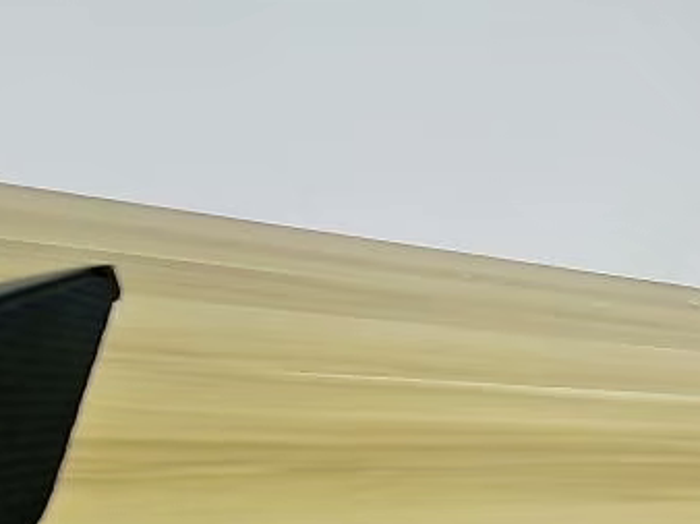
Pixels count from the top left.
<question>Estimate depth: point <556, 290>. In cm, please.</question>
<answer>73.7 cm</answer>
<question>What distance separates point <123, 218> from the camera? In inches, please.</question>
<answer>24.0 in</answer>
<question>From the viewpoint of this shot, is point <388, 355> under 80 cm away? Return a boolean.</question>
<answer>True</answer>
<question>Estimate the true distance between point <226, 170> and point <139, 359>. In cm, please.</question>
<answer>29.5 cm</answer>
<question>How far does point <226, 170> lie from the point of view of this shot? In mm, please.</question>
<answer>640 mm</answer>
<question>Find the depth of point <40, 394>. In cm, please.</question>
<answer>7.7 cm</answer>
